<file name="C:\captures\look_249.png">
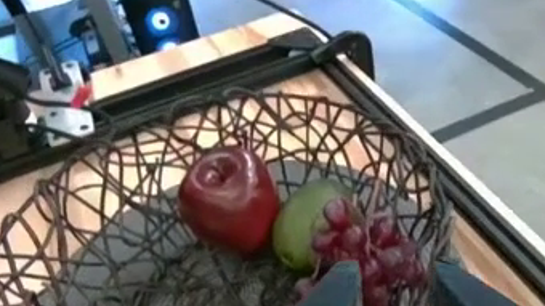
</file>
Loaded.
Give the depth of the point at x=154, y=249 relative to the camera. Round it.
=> about 49 centimeters
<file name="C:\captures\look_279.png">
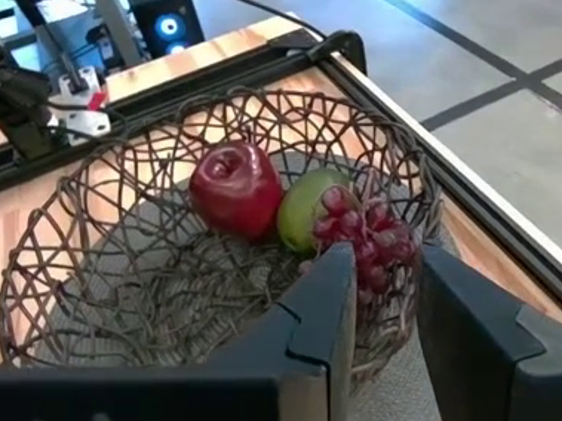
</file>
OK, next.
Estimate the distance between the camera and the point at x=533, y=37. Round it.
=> about 208 centimeters
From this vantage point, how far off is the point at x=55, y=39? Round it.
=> about 274 centimeters
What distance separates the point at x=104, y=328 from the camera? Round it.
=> about 43 centimeters
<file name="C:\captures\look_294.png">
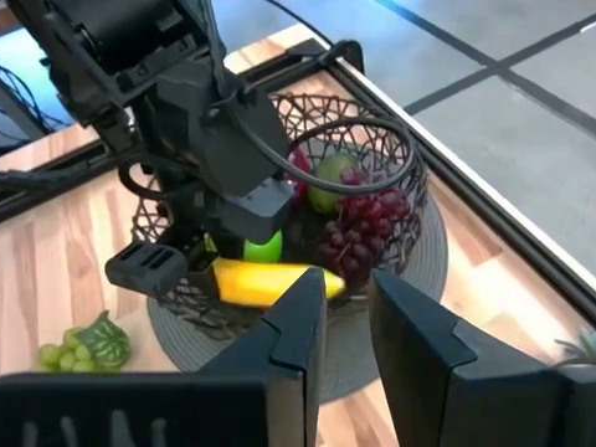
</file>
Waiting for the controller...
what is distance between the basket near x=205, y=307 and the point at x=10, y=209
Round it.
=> about 48 centimeters
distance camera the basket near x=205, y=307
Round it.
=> about 39 centimeters
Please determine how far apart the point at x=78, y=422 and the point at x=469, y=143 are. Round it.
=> about 180 centimeters
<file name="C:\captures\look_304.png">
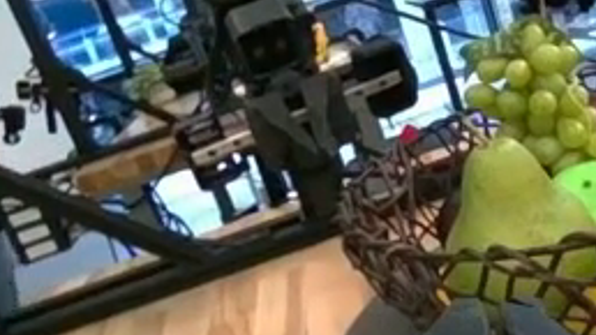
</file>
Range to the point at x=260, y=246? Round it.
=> about 78 centimeters
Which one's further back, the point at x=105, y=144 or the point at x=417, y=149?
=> the point at x=105, y=144
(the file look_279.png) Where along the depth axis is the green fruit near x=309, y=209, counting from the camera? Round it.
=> about 40 centimeters
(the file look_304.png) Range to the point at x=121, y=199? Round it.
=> about 187 centimeters
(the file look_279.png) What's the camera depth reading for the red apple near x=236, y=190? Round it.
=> about 41 centimeters
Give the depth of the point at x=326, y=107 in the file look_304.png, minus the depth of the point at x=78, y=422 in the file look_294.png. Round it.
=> 54 centimeters
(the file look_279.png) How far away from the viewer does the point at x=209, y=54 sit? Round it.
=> about 78 centimeters
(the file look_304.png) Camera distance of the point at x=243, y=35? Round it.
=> about 58 centimeters
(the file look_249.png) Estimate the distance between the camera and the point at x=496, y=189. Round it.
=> about 156 centimeters
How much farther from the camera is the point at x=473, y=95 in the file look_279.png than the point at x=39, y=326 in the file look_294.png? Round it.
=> 134 centimeters
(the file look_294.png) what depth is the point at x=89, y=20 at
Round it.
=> about 24 centimeters
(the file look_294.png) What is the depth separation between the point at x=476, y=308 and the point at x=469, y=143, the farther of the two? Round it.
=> about 123 centimeters
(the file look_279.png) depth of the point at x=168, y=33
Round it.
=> about 216 centimeters
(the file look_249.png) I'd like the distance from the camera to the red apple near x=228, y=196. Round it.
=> about 41 centimeters
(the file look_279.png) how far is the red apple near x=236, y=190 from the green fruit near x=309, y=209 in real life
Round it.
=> about 6 centimeters
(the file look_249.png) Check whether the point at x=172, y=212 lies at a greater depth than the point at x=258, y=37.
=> no
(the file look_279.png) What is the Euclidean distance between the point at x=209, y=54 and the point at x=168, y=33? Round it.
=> about 152 centimeters
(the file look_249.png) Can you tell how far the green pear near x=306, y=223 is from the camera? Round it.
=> about 39 centimeters
